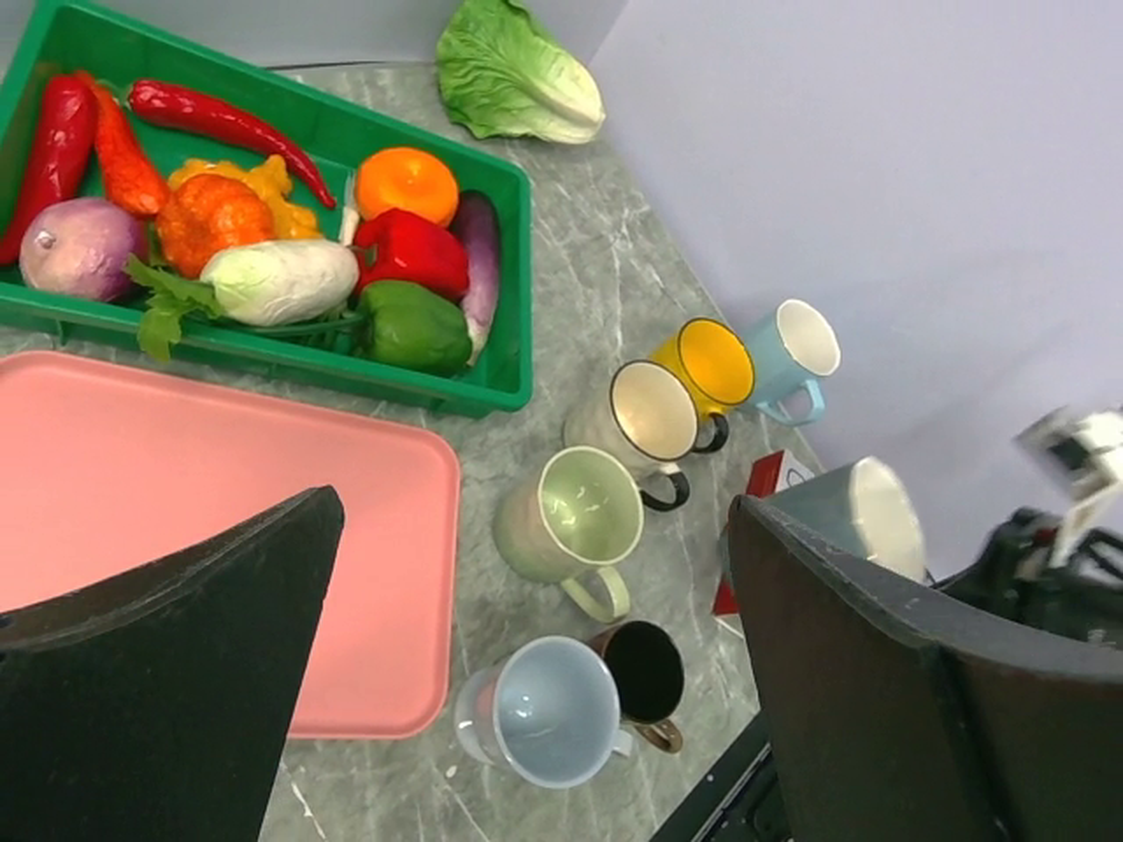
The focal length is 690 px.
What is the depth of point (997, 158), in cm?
58.8
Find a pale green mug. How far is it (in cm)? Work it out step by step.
Position in the image: (571, 518)
Endpoints: (549, 583), (620, 464)
Size in pixels = √((620 - 549)² + (583 - 464)²) = 139 px
Physical size ≈ 10.4 cm
Distance = focal length × physical size / size in pixels = 690 × 10.4 / 139 = 51.6 cm
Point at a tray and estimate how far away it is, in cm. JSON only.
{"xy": [130, 463], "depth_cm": 43.2}
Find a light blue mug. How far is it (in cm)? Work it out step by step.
Position in the image: (793, 346)
Endpoints: (787, 300), (797, 424)
Size in pixels = √((797 - 787)² + (424 - 300)²) = 124 px
Physical size ≈ 12.1 cm
Distance = focal length × physical size / size in pixels = 690 × 12.1 / 124 = 67.3 cm
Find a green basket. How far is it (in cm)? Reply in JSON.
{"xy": [72, 34], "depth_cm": 47.5}
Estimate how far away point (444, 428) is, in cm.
55.6
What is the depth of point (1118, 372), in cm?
58.6
